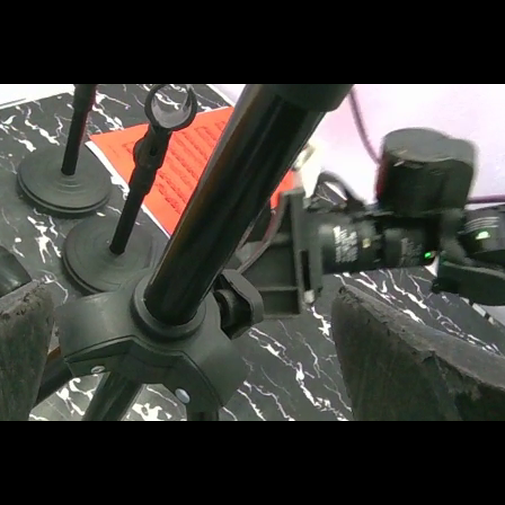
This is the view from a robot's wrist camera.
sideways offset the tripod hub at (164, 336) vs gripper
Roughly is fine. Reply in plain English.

The horizontal offset in the image from the tool tip to the tripod hub at (164, 336) is 9 millimeters left.

